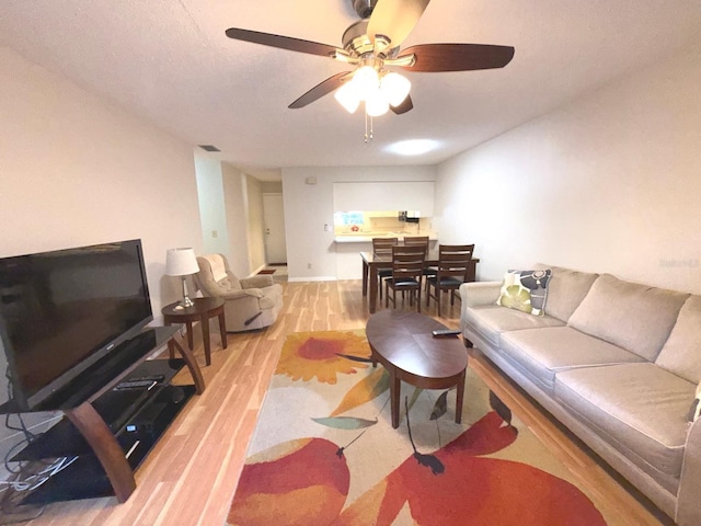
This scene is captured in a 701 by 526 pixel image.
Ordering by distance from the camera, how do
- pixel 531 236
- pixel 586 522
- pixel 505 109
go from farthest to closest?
pixel 531 236 → pixel 505 109 → pixel 586 522

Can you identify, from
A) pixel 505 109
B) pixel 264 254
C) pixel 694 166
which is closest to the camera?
pixel 694 166

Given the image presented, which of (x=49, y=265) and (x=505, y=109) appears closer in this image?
(x=49, y=265)

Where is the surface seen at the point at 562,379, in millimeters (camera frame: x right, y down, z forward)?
(1248, 687, 1659)

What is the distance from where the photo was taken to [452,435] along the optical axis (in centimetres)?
178

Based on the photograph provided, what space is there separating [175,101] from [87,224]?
118 cm

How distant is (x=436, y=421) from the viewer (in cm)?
191

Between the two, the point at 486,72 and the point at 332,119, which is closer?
the point at 486,72

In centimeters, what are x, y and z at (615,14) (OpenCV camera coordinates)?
(133, -125, 141)

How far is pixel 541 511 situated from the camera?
1.31m

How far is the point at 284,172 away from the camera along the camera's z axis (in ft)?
18.0

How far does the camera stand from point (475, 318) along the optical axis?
104 inches

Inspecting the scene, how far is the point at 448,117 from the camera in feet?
9.45

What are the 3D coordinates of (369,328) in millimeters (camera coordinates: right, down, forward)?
(159, 539, 2330)

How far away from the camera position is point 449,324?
353 cm

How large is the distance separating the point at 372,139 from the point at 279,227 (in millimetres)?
4938

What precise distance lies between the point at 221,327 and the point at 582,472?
301cm

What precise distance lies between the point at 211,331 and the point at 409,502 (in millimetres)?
2960

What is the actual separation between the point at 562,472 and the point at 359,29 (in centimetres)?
242

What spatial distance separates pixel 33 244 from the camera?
66.4 inches

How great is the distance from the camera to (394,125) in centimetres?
310

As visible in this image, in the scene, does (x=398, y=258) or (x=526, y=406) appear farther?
(x=398, y=258)

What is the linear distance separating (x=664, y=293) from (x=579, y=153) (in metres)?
1.37
